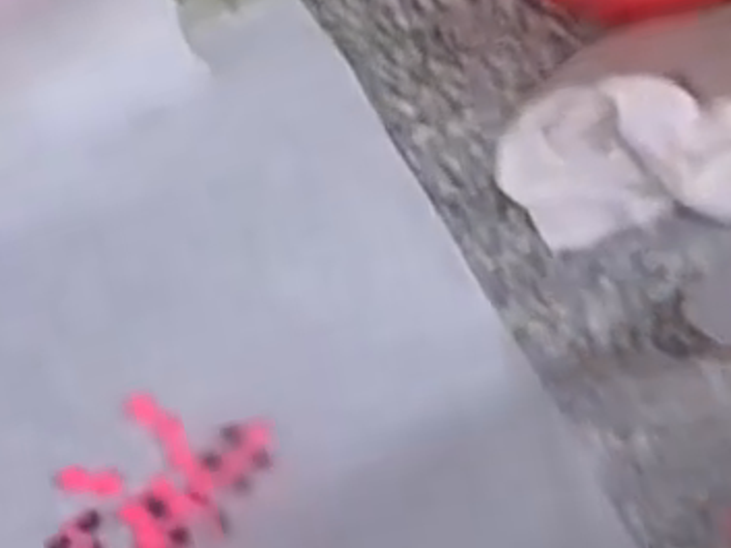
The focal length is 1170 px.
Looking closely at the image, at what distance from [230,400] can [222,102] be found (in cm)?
11.8

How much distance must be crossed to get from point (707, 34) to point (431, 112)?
119 mm

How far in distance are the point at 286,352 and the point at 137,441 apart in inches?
2.69

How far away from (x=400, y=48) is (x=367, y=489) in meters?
0.185

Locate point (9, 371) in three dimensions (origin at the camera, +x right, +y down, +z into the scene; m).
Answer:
(-0.136, 0.037, 0.433)

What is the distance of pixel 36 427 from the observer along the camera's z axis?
0.430 meters

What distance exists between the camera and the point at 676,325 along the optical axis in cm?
50.4

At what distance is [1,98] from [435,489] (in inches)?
8.93

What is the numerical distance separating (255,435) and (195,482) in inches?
1.18

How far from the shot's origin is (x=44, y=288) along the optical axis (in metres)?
0.441

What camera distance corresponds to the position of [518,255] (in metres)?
0.494

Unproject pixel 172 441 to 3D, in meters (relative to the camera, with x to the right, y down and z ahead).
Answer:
(-0.073, 0.064, 0.438)

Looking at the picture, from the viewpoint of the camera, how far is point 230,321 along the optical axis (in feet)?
1.494

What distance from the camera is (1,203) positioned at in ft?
1.447

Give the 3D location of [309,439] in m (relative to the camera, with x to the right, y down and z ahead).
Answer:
(-0.022, 0.064, 0.452)

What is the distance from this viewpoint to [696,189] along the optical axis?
0.505 meters

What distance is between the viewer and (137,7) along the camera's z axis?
0.457m

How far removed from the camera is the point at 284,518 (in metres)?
0.442
